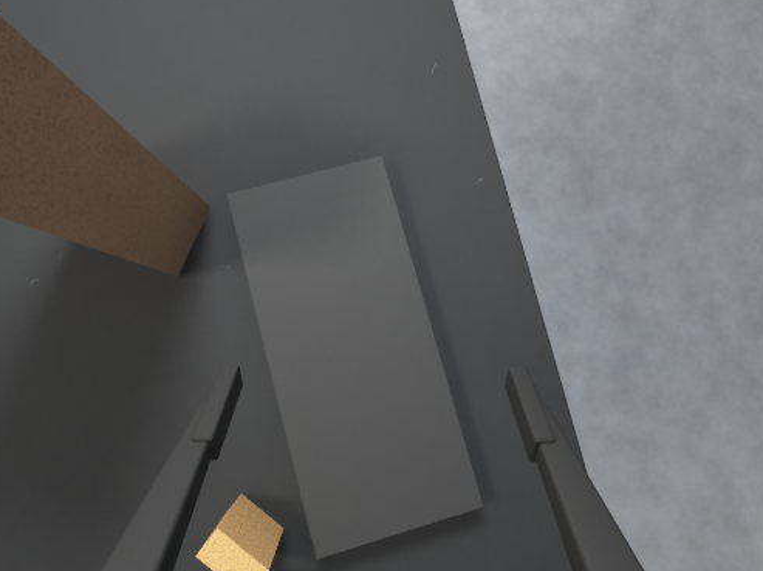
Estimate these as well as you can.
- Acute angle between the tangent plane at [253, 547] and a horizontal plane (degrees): 89
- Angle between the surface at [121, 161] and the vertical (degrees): 0
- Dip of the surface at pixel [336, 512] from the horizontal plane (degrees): 0
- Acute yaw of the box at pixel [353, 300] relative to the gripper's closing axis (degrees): 74
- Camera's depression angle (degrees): 83
